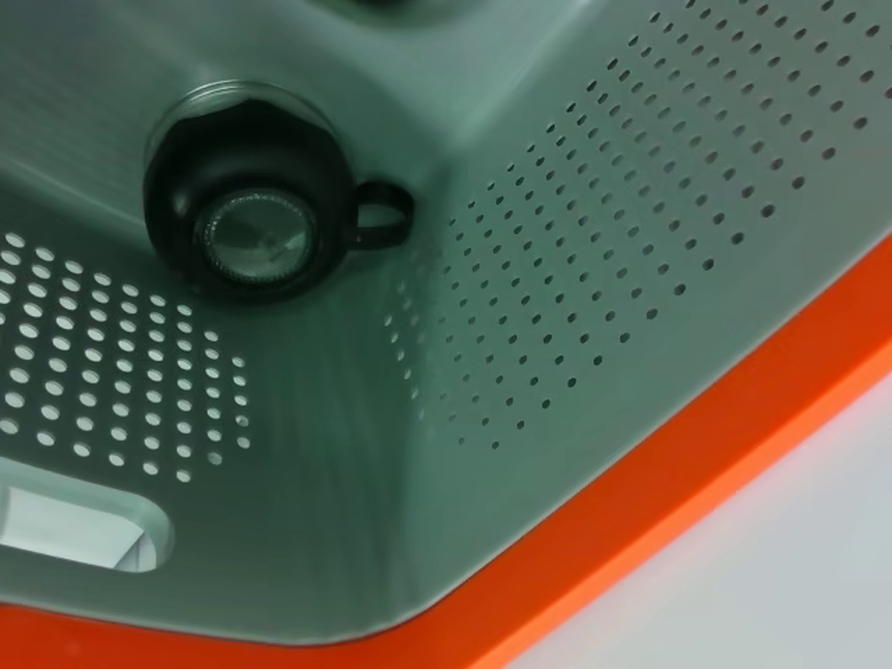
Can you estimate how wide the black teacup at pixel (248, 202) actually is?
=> About 7.7 cm, judging by the image.
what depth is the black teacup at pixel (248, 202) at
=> Around 28.6 cm.
